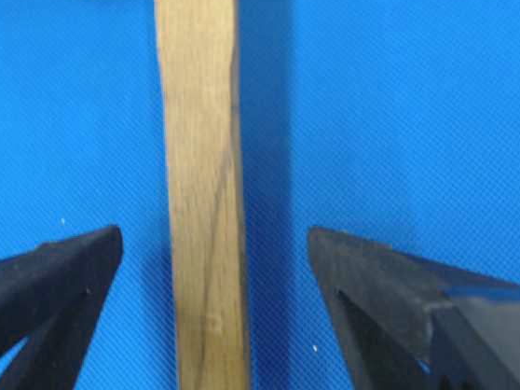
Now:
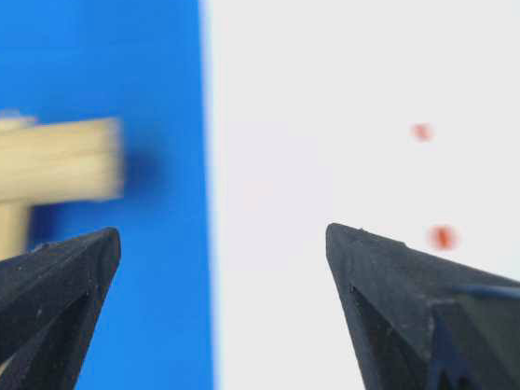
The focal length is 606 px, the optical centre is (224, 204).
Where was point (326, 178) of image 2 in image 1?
out of view
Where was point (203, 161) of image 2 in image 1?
out of view
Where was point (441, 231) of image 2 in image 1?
out of view
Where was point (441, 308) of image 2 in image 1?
on the gripper
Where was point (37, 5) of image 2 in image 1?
out of view
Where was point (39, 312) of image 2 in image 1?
on the gripper
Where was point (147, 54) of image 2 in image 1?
out of view
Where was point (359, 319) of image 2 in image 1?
on the gripper
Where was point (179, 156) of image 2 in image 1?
out of view
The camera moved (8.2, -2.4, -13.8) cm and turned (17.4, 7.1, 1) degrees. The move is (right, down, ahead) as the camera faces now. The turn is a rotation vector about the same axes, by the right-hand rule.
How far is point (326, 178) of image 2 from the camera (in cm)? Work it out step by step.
Match in image 1: out of view, so can't triangulate
Estimated depth ~ 35.8 cm
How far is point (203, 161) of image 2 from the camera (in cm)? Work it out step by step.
Match in image 1: out of view, so can't triangulate
Estimated depth ~ 36.4 cm
